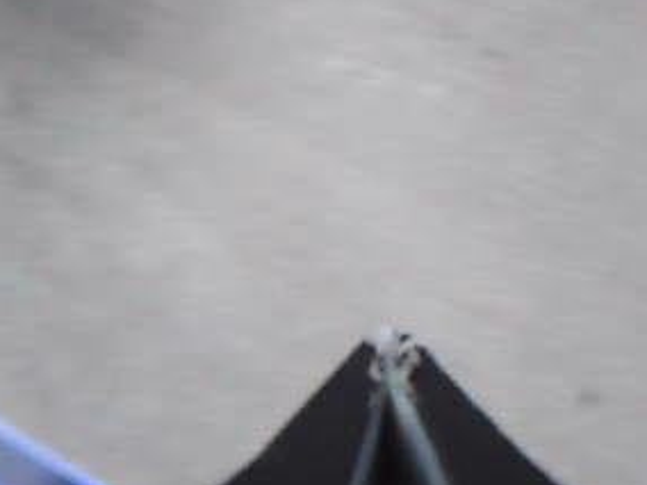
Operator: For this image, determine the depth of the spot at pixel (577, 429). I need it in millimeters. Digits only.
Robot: 422
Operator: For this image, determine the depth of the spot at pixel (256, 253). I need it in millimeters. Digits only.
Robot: 475
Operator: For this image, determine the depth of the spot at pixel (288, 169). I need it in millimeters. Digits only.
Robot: 483
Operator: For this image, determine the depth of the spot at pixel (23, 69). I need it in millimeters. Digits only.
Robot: 529
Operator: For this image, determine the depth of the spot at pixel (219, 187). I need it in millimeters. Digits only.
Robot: 488
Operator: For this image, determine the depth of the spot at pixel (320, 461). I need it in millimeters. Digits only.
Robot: 97
